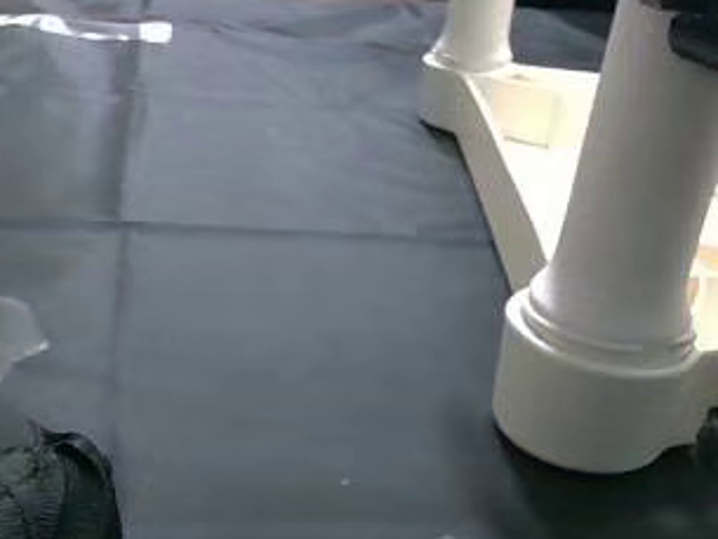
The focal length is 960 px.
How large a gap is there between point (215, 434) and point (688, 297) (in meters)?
0.130

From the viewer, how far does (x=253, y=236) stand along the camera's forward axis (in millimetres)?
380

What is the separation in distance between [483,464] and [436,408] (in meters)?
0.029

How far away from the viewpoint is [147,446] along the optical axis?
0.804 feet

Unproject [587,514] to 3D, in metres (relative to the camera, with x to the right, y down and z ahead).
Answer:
(0.058, 0.062, 0.239)

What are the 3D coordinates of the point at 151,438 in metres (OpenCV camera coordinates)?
(-0.054, 0.045, 0.248)

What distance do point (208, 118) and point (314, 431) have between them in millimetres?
290

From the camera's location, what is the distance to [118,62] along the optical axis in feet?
1.960

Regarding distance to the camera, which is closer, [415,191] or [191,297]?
[191,297]

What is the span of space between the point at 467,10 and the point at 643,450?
305mm

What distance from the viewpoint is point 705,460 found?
0.107 metres

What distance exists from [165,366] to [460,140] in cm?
27.0

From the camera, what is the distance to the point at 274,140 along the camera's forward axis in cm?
49.3

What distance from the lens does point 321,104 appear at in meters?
0.562

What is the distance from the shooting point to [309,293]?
340mm

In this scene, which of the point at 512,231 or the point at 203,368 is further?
the point at 512,231

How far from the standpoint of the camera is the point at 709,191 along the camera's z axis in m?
0.237

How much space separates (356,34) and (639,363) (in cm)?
54.0

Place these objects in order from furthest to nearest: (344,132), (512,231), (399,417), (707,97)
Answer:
(344,132) → (512,231) → (399,417) → (707,97)

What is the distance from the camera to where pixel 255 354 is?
0.972 ft

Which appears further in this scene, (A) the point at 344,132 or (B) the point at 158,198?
(A) the point at 344,132

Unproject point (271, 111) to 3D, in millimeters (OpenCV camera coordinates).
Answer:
(-47, -85, 536)

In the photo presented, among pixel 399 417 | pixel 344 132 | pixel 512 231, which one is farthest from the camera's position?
pixel 344 132
